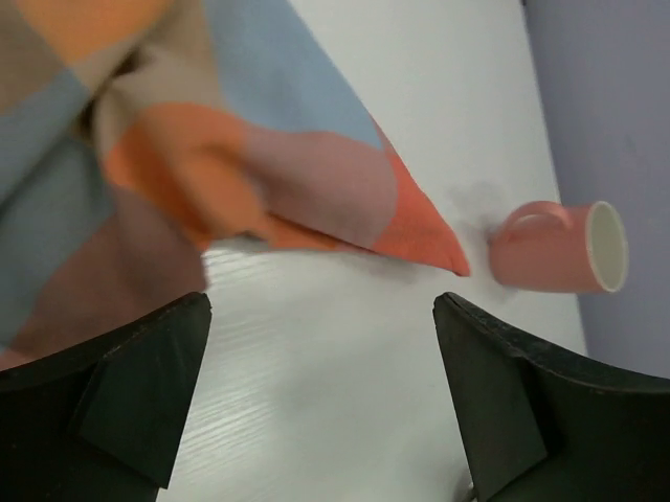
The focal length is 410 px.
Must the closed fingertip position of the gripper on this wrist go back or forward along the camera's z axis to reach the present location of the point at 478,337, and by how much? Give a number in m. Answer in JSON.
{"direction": "back", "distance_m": 0.042}

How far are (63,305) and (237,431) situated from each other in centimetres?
11.5

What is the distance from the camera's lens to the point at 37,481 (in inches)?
2.71

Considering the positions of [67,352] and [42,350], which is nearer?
[67,352]

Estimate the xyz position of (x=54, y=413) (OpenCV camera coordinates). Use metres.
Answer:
(-0.049, 0.027, 0.070)

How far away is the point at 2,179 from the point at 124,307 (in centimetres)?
7.5

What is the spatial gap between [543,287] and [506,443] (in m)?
0.336

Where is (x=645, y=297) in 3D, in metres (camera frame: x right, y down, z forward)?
(0.401, 0.053, 0.528)

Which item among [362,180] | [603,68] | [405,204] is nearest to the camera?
[362,180]

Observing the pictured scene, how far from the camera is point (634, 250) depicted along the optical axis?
528 mm

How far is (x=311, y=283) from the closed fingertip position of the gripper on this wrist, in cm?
12.7

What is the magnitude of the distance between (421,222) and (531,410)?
0.651 ft

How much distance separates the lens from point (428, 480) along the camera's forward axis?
1.075ft

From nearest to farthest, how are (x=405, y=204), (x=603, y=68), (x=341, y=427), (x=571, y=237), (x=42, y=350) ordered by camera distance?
(x=42, y=350)
(x=405, y=204)
(x=341, y=427)
(x=571, y=237)
(x=603, y=68)

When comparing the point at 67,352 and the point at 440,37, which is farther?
the point at 440,37

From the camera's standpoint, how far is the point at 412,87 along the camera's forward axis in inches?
14.45

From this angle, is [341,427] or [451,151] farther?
[451,151]

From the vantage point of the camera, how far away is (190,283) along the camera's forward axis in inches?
8.48

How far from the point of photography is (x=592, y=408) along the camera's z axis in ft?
0.196

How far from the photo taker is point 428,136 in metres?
0.373

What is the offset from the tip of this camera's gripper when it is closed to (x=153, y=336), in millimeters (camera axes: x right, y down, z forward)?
(-42, 4, -43)

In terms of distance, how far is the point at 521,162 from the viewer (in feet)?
1.563

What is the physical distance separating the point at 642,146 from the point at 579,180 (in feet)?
0.262

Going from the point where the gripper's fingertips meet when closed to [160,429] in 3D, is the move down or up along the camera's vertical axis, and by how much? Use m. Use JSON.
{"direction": "down", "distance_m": 0.031}

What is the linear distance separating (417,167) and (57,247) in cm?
27.3

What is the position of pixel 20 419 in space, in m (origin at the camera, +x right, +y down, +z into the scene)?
(-0.049, 0.025, 0.063)

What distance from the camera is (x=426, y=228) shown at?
0.899ft
